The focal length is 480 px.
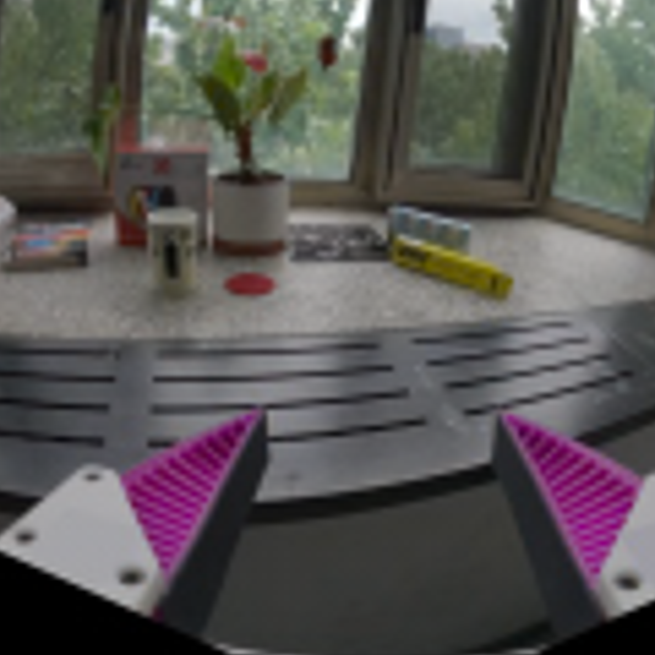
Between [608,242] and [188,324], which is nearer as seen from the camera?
[188,324]

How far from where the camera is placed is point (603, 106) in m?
1.262

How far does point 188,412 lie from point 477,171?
4.100 feet

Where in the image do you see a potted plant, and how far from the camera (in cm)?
[248, 166], 95.1 cm

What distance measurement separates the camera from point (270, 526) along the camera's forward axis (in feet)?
1.587

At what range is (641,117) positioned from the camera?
1.176 metres

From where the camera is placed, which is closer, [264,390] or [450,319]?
[264,390]

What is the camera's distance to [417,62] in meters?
1.132

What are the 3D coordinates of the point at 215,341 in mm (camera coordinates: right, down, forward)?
(-161, 23, 675)

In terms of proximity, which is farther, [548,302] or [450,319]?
[548,302]

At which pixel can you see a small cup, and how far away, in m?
[177, 248], 0.714 m

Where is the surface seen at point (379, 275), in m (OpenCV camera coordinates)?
(0.101, -0.101, 0.934)

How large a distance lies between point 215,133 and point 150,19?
15.18 inches

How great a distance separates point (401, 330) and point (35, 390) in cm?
54.2

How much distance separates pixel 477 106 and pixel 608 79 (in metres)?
0.479

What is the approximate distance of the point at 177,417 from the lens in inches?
20.56

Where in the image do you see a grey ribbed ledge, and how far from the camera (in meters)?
(373,401), 0.580 meters

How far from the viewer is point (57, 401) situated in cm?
50.9

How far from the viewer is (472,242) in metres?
1.167

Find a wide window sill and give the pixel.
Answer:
(483,319)

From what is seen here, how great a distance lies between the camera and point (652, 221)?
1.234 meters
